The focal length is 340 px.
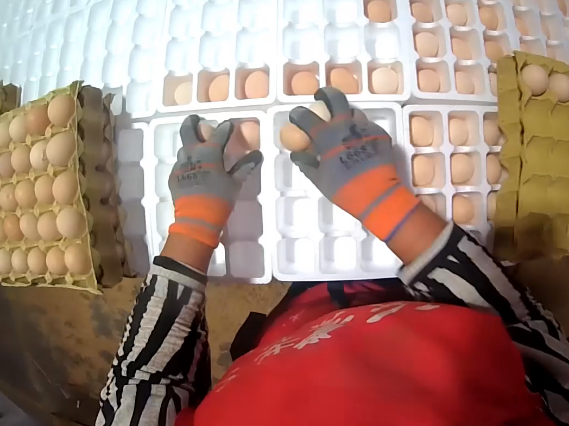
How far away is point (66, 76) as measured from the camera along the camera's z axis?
50.3 centimetres

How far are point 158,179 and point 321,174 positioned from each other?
26.3 centimetres

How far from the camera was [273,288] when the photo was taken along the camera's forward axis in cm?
140.5

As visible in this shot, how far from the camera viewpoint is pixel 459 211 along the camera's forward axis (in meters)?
0.45

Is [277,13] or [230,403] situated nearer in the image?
[230,403]

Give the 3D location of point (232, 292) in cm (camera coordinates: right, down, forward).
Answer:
(-23.0, 35.0, 143.1)

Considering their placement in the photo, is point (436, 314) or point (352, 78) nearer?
point (436, 314)

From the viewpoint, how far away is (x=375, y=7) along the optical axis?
42.0cm

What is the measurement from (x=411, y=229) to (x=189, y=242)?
23.8 cm

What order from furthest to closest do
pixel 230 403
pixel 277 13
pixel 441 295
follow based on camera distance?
pixel 277 13 → pixel 441 295 → pixel 230 403

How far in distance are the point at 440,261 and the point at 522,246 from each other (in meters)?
0.15

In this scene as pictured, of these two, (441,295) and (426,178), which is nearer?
(441,295)

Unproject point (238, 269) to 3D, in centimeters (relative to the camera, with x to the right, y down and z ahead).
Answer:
(-7.2, 8.8, 51.6)

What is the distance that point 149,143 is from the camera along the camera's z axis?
475mm

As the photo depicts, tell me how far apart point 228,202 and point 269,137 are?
0.11 m

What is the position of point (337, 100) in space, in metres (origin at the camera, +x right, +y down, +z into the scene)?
(0.055, -0.118, 0.336)

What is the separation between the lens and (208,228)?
0.38 meters

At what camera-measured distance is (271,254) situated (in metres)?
0.47

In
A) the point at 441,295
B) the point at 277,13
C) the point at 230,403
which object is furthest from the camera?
the point at 277,13

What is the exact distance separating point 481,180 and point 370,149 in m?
0.22

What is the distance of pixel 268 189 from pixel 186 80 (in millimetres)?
211

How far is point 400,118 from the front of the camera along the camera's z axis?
1.366ft

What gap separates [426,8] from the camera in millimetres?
429
